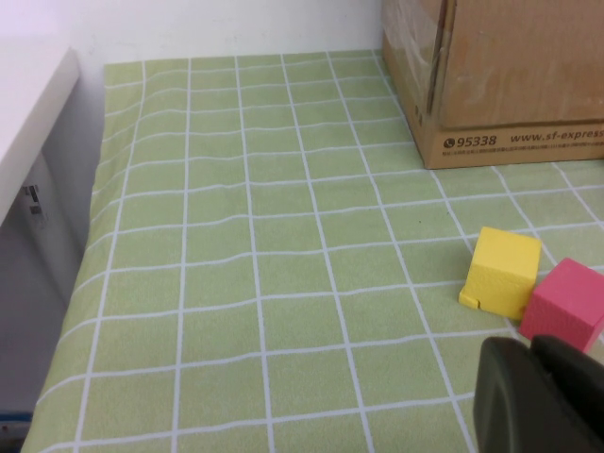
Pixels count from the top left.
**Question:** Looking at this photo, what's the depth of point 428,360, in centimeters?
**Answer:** The camera is 33.3 cm from point 428,360.

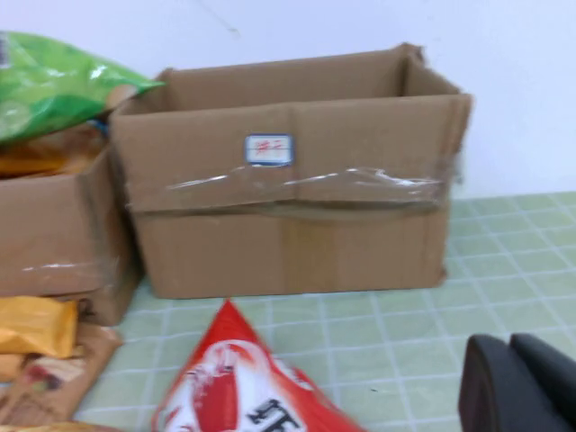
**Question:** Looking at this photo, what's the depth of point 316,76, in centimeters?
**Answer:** The camera is 59.2 cm from point 316,76.

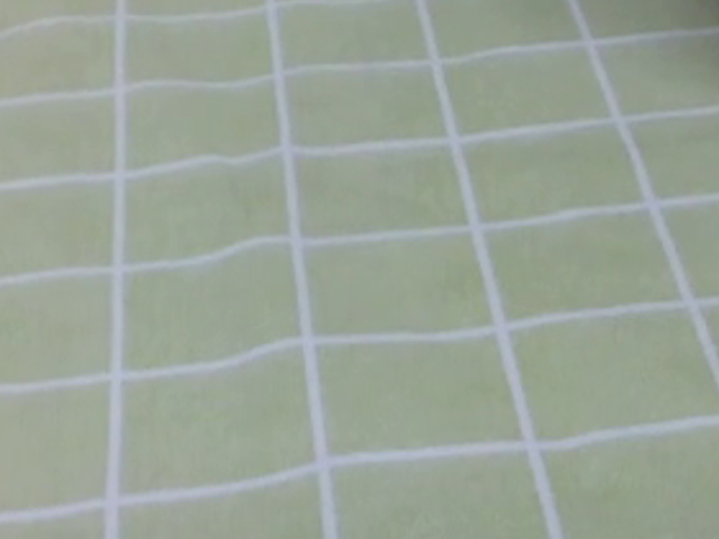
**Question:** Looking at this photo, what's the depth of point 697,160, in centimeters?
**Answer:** The camera is 45.1 cm from point 697,160.

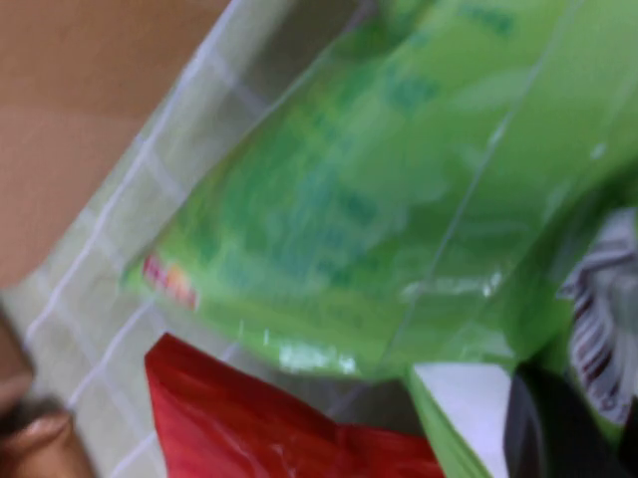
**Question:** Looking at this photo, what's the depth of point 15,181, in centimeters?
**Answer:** The camera is 23.2 cm from point 15,181.

